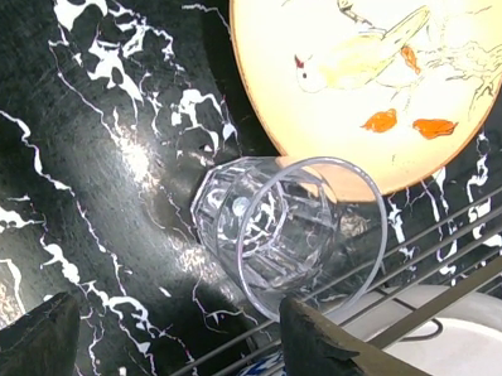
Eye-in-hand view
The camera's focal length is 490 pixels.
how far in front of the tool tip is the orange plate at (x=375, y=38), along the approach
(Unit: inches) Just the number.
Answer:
8.6
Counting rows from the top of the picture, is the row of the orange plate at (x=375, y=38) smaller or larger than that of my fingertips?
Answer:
smaller
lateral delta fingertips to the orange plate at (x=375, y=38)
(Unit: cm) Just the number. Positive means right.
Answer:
+12.0
